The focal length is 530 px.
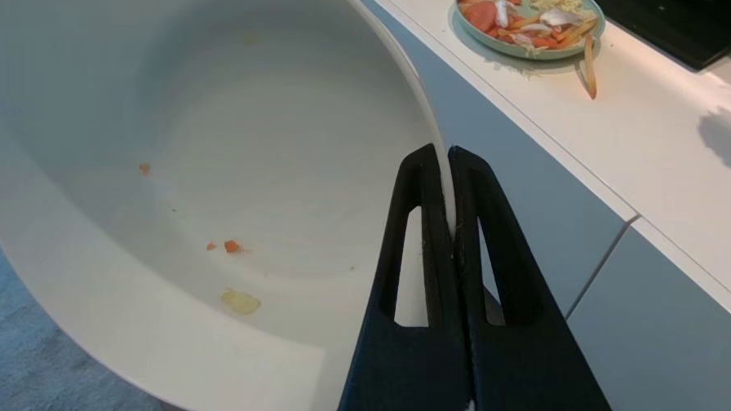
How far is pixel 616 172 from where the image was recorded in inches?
21.49

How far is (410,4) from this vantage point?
727 millimetres

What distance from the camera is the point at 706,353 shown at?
1.588 ft

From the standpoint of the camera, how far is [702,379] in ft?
1.65

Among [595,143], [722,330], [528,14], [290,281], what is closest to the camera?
[290,281]

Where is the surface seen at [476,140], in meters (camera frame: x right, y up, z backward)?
(0.142, 0.084, -0.665)

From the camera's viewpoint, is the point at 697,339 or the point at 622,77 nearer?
the point at 697,339

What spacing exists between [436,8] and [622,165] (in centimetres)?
34.1

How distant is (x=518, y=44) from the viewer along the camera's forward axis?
2.065 feet

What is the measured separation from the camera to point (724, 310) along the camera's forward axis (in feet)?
1.47

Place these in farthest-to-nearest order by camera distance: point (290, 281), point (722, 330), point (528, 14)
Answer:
point (528, 14)
point (722, 330)
point (290, 281)

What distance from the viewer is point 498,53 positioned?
2.172 feet

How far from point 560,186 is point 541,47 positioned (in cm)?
18.4

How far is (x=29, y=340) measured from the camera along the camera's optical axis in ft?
2.78

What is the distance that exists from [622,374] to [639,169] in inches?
9.62

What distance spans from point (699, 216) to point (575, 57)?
265 millimetres

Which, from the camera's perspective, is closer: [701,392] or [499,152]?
[701,392]

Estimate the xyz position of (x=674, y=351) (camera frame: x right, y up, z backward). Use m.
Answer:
(0.314, -0.149, -0.520)

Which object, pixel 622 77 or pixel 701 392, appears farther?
pixel 622 77

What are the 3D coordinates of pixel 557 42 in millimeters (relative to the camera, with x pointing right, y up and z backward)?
(244, 208, -646)

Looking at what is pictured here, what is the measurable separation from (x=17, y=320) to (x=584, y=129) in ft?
2.90

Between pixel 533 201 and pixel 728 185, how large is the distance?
207mm

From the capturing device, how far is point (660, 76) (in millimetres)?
650
